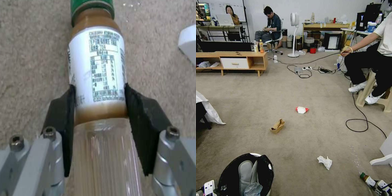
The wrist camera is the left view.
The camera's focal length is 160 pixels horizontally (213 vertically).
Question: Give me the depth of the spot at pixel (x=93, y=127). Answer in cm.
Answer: Maybe 11.8 centimeters.

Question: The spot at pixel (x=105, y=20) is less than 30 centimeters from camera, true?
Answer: Yep.

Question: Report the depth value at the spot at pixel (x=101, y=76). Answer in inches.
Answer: The depth is 4.8 inches.

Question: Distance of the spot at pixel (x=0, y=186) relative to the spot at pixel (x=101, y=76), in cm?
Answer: Looks like 8.2 centimeters.

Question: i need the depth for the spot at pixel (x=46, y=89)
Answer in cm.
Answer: Looks like 14.7 centimeters.

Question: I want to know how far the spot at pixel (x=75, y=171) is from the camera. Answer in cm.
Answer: 14.5 centimeters from the camera.

